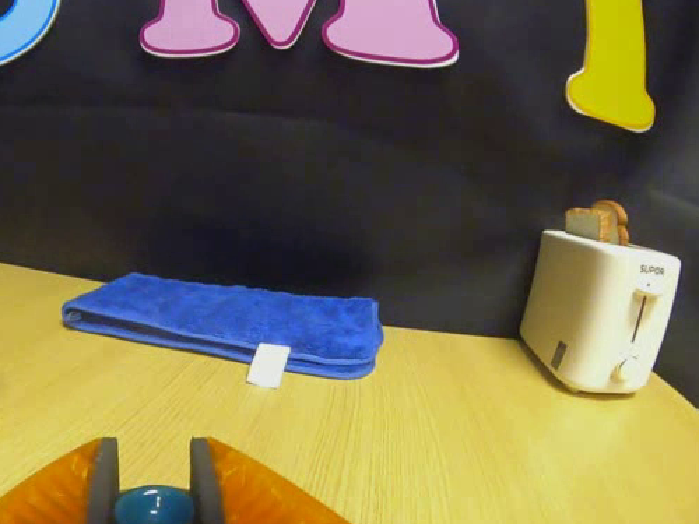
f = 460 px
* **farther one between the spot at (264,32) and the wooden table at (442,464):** The spot at (264,32).
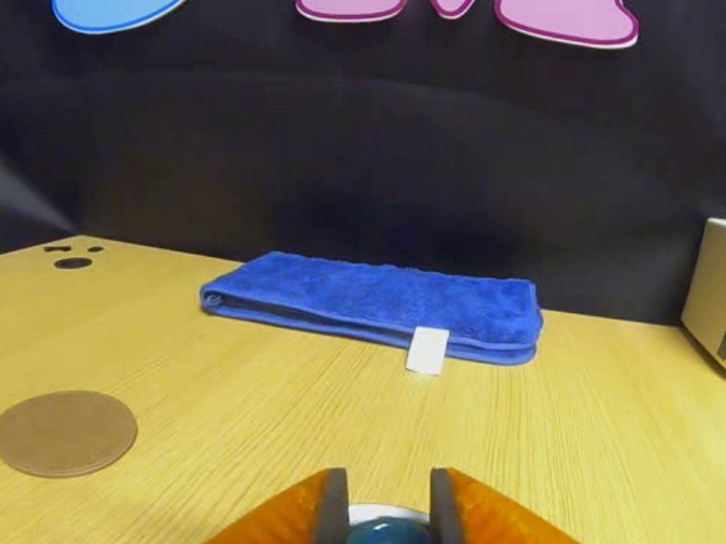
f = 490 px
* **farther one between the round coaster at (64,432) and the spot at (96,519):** The round coaster at (64,432).
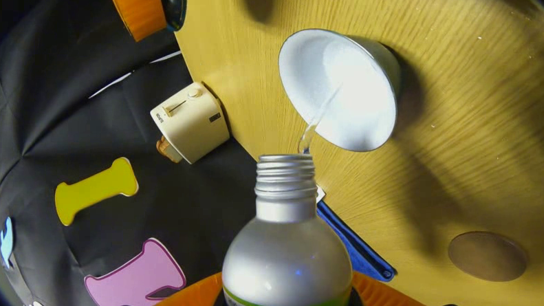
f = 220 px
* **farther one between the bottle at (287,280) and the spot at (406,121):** The spot at (406,121).
